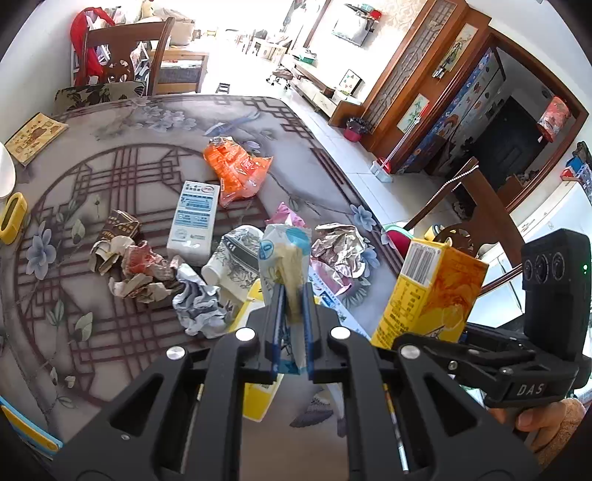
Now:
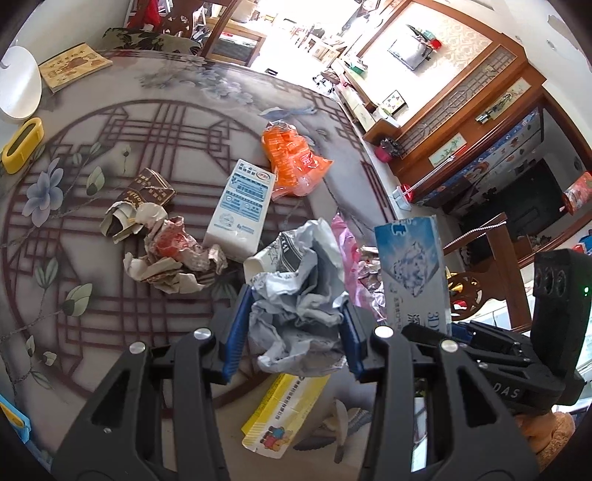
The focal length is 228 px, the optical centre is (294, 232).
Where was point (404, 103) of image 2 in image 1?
[360, 79]
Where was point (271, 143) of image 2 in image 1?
[210, 159]
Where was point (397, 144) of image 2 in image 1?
[364, 121]
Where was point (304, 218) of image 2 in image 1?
[257, 215]
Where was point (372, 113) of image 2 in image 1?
[331, 98]
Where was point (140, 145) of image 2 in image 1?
[107, 192]
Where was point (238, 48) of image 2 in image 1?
[185, 72]
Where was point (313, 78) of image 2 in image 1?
[267, 80]
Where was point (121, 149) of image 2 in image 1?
[92, 200]
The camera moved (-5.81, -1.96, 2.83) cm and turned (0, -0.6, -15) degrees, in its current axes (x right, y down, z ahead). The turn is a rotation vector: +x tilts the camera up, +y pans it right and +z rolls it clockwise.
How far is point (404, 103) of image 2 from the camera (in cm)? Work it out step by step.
In image 1: (360, 79)
Lens distortion: too large to triangulate
Estimated depth ≈ 231.8 cm
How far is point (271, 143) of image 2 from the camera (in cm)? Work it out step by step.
In image 1: (210, 159)
Lens distortion: too large to triangulate
Estimated depth ≈ 28.9 cm
